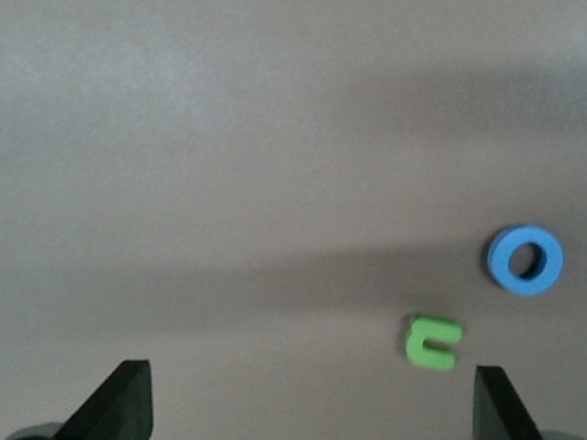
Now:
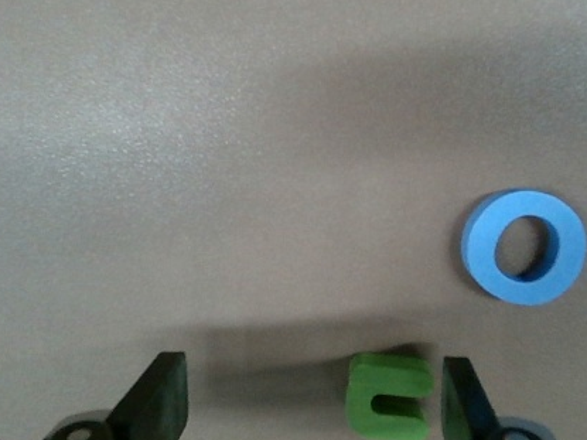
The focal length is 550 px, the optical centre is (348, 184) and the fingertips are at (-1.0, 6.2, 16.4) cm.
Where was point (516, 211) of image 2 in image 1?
[525, 239]
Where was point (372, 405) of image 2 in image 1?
[423, 345]
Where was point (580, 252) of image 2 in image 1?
[559, 266]
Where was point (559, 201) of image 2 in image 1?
[550, 235]
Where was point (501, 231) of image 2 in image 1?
[514, 249]
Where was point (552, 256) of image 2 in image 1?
[541, 267]
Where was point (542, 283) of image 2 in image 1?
[534, 282]
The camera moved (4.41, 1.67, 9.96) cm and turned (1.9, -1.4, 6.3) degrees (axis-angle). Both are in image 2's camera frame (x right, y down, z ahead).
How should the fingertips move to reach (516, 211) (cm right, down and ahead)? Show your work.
Match in image 1: (525, 239)
Lens distortion: small
Without the rotation = (525, 239) rotated by (-1.9, 1.4, -6.3) degrees = (547, 237)
Shift in x = 547 - 516 = 31 px
Pixels from centre = 547 - 348 = 199 px
Depth = (focal length * move right - pixels from centre * move ahead) / shift = (550 * 4.41 - 199 * 9.96) / 31 = (2425.5 - 1982.04) / 31 = 443.46 / 31 = 14.3 cm
Right of the camera = (x - centre x) * depth / focal length = (516 - 348) * 14.3 / 550 = 4.4 cm
Down from the camera = (y - centre y) * depth / focal length = (211 - 184) * 14.3 / 550 = 0.7 cm
Offset = (right, down, depth) - fingertips = (4.4, 0.7, 14.3) - (-1.0, 6.2, 16.4) = (5.4, -5.5, -2.1) cm
Is that point where the fingertips would close? no
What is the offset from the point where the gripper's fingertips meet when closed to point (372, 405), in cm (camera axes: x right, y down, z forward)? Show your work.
Match in image 1: (423, 345)
Lens distortion: small
Without the rotation = (423, 345) rotated by (-1.9, 1.4, -6.3) degrees = (456, 356)
Shift in x = 456 - 372 = 84 px
Pixels from centre = 456 - 348 = 108 px
Depth = (focal length * move right - pixels from centre * move ahead) / shift = (550 * 4.41 - 108 * 9.96) / 84 = (2425.5 - 1075.68) / 84 = 1349.82 / 84 = 16.1 cm
Right of the camera = (x - centre x) * depth / focal length = (372 - 348) * 16.1 / 550 = 0.7 cm
Down from the camera = (y - centre y) * depth / focal length = (405 - 184) * 16.1 / 550 = 6.5 cm
Offset = (right, down, depth) - fingertips = (0.7, 6.5, 16.1) - (-1.0, 6.2, 16.4) = (1.7, 0.3, -0.3) cm
Is that point where the fingertips would close? yes
